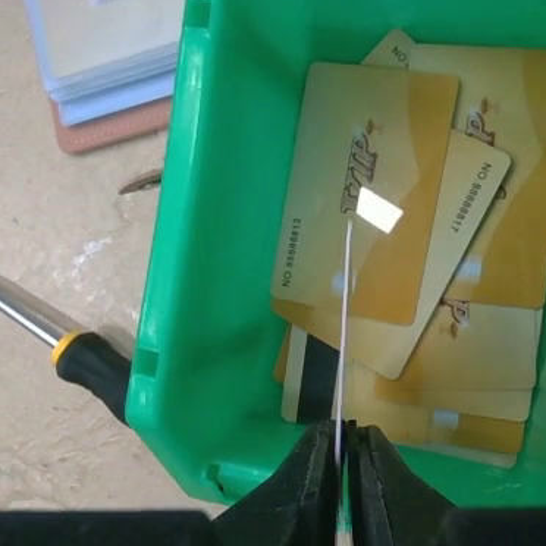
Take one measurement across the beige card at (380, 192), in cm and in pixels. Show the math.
Real span ≈ 5.3 cm
Endpoints: (290, 176), (437, 202)
Span in the image = √((437 - 290)² + (202 - 176)²) = 149 px
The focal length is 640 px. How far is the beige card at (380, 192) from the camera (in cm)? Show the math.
Depth = focal length · real span / span in the image = 640 · 5.3 / 149 = 22.8 cm
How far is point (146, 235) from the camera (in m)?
0.25
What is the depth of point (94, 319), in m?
0.26
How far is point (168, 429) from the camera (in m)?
0.17
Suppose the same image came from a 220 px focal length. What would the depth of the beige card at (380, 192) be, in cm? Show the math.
Depth = focal length · real span / span in the image = 220 · 5.3 / 149 = 7.8 cm
